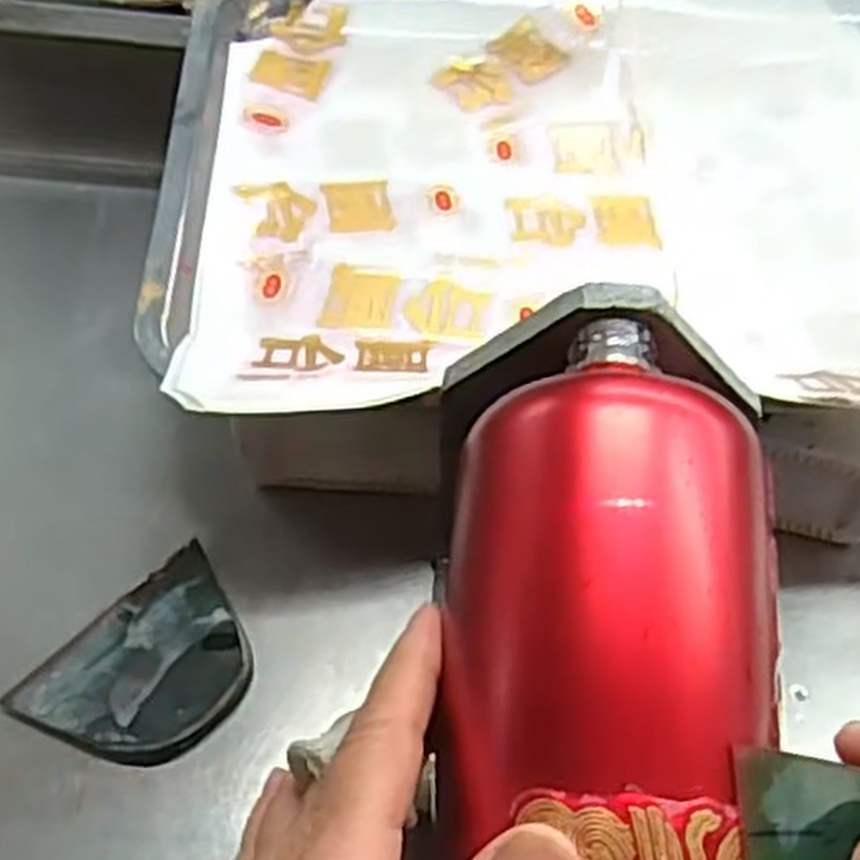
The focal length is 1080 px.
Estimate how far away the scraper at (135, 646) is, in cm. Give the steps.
Edges: (10, 717), (208, 556)
Physical span ≈ 8.8 cm
Span in pixels = √((208 - 10)² + (717 - 556)²) = 255 px
Distance = focal length · physical span / span in pixels = 1080 · 8.8 / 255 = 37.3 cm
